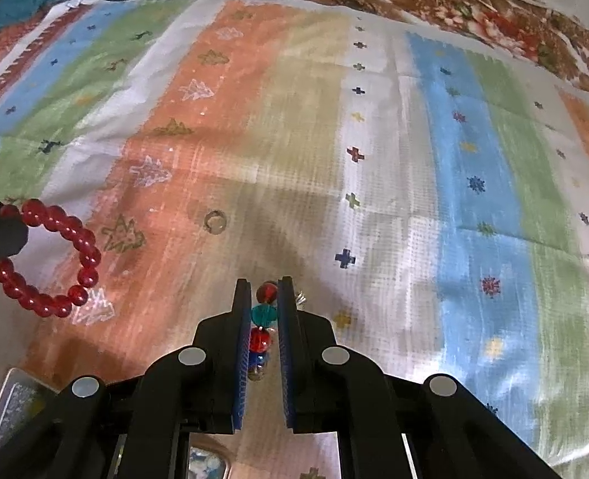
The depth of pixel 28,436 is 4.2 cm.
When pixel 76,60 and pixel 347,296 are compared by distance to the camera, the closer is pixel 347,296.
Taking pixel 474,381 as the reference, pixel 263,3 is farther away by 25.7 cm.
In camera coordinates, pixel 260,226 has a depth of 28.2 cm.
